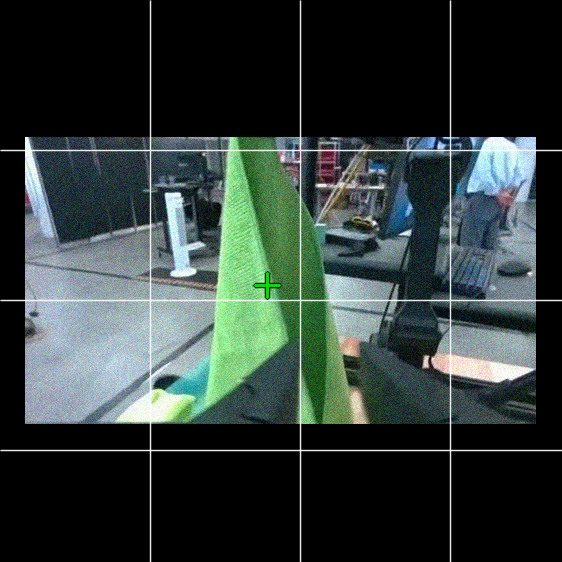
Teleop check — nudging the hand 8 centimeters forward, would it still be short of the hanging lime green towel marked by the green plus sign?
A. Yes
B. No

B

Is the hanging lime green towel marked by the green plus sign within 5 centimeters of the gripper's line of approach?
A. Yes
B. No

A

